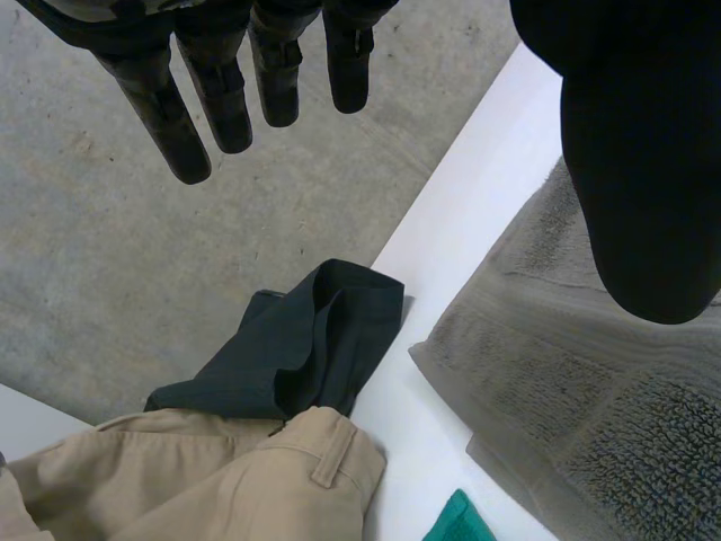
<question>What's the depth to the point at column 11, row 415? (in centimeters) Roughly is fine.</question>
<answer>55 centimeters</answer>
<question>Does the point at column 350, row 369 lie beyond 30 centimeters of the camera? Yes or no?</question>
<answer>yes</answer>
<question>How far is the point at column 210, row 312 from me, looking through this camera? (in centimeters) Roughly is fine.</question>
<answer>63 centimeters</answer>
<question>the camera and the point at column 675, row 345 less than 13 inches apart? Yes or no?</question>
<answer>yes</answer>
